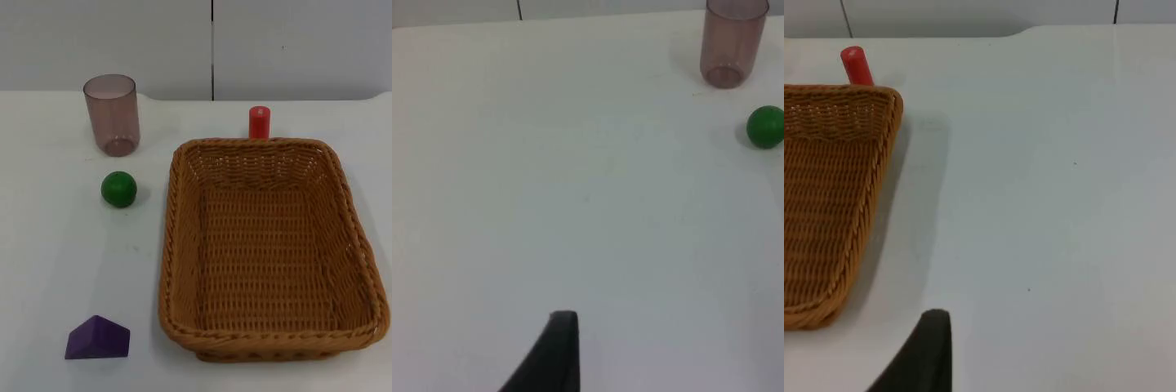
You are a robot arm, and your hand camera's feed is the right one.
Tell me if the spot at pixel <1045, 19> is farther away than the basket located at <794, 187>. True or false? true
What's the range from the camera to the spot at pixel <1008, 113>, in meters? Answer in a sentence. The spot at pixel <1008, 113> lies at roughly 0.614 m from the camera.
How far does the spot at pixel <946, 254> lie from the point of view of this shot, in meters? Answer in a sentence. The distance between the lens and the spot at pixel <946, 254> is 0.474 m.
